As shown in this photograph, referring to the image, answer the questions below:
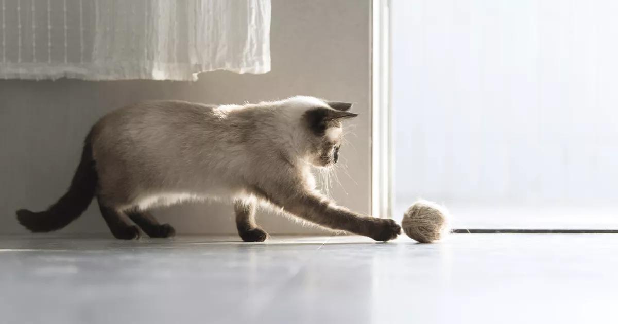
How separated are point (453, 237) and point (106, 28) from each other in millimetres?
1667

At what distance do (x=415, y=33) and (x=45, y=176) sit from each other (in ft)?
5.89

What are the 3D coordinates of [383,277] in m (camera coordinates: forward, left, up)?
(1.36, -0.16, -0.24)

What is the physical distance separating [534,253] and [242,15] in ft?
4.84

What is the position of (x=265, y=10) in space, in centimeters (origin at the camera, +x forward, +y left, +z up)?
(266, 18, 62)

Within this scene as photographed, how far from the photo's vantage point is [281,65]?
9.28ft

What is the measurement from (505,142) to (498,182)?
7.3 inches

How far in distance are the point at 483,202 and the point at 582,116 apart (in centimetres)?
60

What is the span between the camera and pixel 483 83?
118 inches

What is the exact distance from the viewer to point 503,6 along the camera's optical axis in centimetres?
298

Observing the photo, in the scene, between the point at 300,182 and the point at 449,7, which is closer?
the point at 300,182

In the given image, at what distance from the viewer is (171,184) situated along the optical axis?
7.88 ft

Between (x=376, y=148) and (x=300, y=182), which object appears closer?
(x=300, y=182)

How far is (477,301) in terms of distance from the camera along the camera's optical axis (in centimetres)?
108

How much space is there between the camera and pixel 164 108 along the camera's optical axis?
2471mm

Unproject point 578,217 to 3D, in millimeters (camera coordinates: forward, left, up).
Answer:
(2986, -1234, -253)

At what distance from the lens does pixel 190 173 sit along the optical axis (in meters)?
2.36

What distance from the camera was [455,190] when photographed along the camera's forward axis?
300 centimetres

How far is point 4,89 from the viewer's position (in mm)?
2918

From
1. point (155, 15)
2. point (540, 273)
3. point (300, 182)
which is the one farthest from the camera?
point (155, 15)

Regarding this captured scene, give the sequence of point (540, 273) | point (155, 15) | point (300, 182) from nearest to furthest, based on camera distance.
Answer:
point (540, 273)
point (300, 182)
point (155, 15)

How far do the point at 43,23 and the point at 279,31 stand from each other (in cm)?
101

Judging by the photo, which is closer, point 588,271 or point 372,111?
point 588,271
